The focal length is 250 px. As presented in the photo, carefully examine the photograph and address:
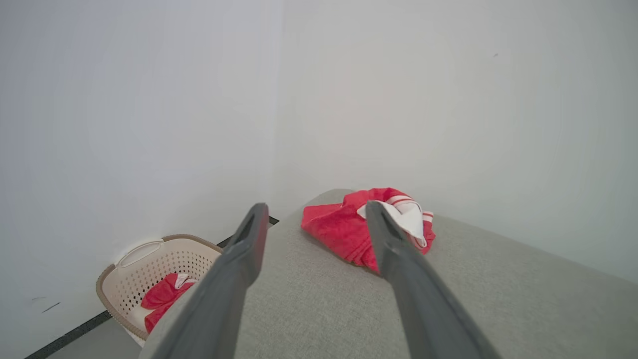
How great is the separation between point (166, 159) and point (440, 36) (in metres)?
0.652

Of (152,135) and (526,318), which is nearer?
(526,318)

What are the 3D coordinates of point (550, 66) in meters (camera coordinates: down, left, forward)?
(-0.194, -0.424, 0.428)

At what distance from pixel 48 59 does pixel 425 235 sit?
61.0cm

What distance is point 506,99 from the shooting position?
481 mm

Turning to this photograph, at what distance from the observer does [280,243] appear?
1.167 ft

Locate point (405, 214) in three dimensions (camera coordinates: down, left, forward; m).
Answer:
(0.056, -0.116, 0.325)

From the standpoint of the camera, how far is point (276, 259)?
32.5 cm

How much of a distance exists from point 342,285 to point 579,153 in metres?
0.509

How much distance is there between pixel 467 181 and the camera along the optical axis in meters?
0.550

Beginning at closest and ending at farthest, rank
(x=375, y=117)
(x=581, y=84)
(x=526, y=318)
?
(x=526, y=318)
(x=581, y=84)
(x=375, y=117)

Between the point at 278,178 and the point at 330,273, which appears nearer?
the point at 330,273

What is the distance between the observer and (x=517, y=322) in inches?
9.91

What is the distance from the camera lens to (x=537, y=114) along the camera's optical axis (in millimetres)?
456

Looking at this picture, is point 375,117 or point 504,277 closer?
point 504,277

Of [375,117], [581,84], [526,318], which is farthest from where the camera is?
[375,117]

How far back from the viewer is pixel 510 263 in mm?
331

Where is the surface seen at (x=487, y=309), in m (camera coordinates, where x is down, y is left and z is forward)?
(0.154, -0.188, 0.265)

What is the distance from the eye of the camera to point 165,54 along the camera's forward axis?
474 mm

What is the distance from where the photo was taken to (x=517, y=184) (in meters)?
0.500

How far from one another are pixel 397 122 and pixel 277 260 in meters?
0.440

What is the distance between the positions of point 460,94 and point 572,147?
0.225 m

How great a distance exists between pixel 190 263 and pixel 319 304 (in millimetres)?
479
